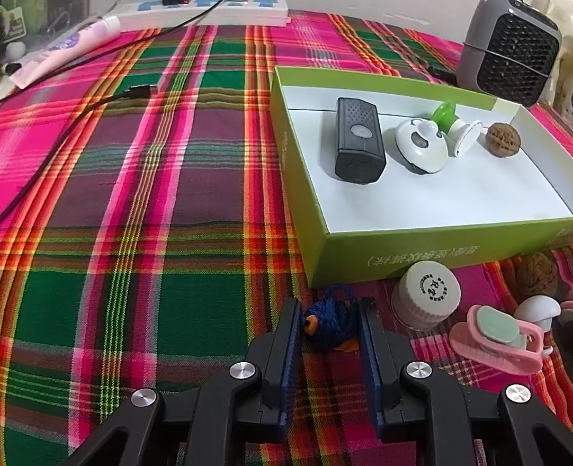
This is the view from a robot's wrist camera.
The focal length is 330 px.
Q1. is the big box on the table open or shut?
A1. open at the top

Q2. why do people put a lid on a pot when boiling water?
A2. it traps the heat so the water boils faster.

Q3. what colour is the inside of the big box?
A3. white

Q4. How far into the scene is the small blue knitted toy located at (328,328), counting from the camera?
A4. Looks like 11.4cm.

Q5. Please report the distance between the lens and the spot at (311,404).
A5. Around 10.9cm.

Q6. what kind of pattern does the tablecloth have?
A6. plaid

